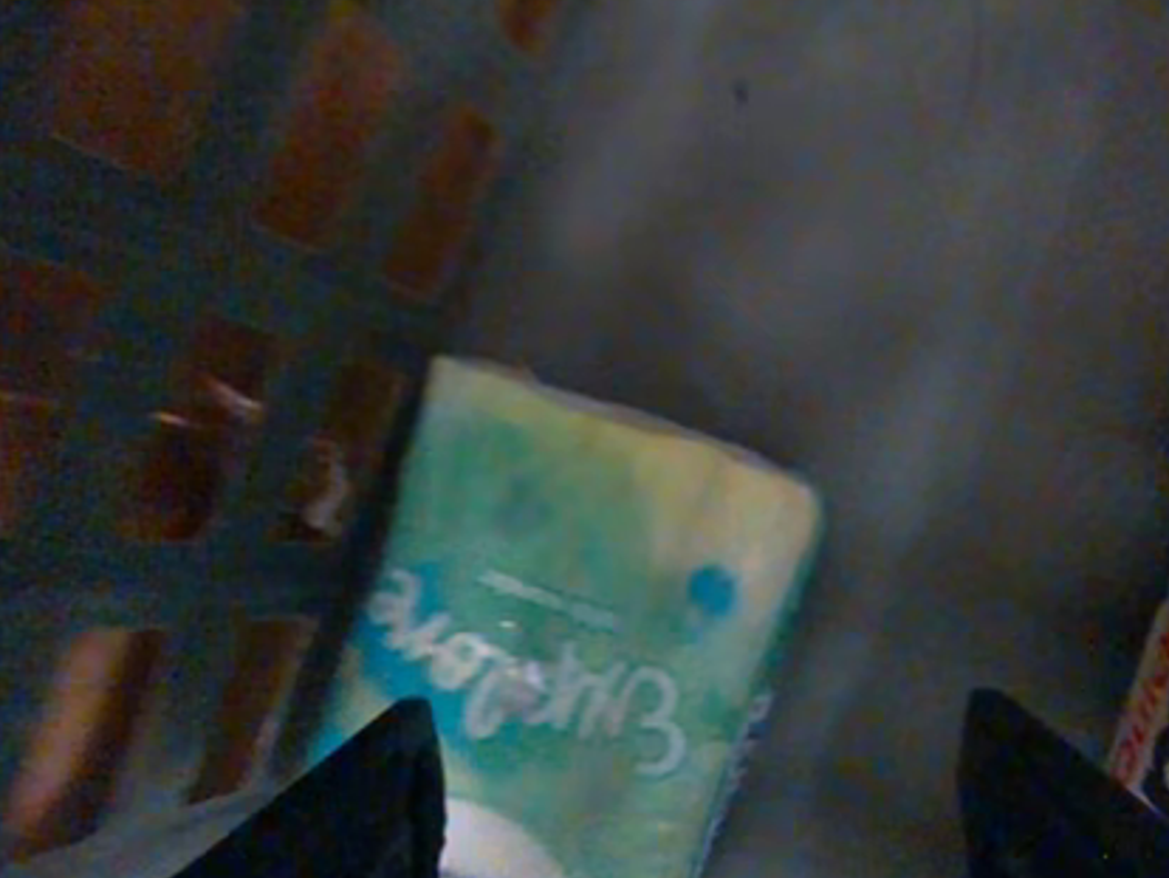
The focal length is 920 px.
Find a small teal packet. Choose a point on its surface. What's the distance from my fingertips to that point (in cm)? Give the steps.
Where the fingertips would meet: at (697, 744), depth ≈ 9.5 cm
Small teal packet: at (600, 546), depth ≈ 11.8 cm
Forward = object depth − fingertip depth = 11.8 − 9.5 = 2.3 cm
Right of the fingertips ≈ -1.3 cm
Down from the fingertips ≈ -1.8 cm
Distance = √(forward² + right² + down²) = √(2.3² + (-1.3)² + (-1.8)²) = 3.2 cm
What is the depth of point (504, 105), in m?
0.13
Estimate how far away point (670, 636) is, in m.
0.12
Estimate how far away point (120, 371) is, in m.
0.10
